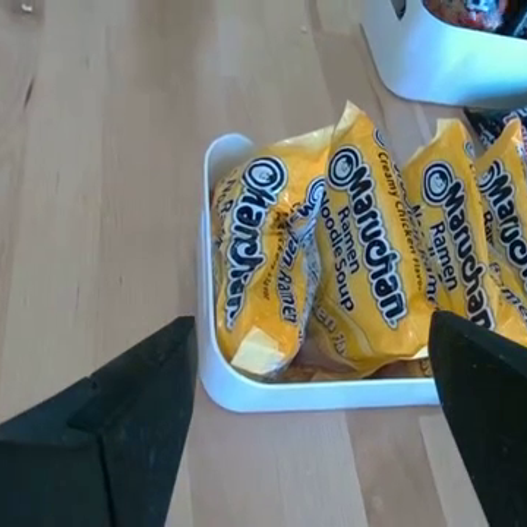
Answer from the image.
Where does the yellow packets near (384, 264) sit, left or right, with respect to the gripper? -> Right
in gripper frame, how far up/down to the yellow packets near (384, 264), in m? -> 0.023m down
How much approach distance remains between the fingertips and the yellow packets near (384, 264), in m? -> 0.111m
